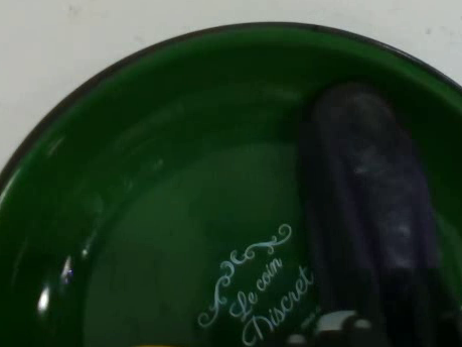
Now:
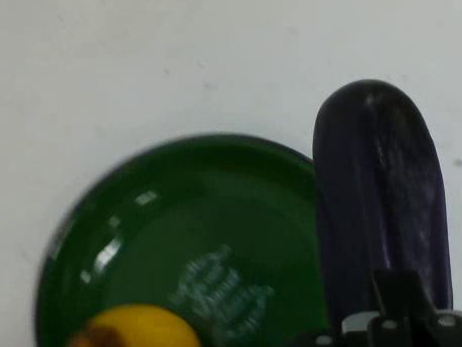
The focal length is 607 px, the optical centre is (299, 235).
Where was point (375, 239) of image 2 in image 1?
moved
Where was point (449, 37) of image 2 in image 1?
out of view
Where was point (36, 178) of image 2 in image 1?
out of view
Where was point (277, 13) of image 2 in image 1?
out of view
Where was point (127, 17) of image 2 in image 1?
out of view
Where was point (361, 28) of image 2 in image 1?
out of view
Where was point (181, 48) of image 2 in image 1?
out of view
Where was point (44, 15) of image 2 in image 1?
out of view
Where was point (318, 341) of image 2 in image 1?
on the gripper
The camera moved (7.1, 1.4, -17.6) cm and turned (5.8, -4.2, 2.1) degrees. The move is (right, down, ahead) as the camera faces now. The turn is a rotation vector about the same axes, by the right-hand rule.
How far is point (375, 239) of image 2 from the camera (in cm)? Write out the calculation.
Same point in image 1: it moved, so can't triangulate
Estimated depth: about 20.4 cm
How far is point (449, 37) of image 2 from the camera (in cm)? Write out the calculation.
Same point in image 1: out of view, so can't triangulate
Estimated depth: about 46.4 cm
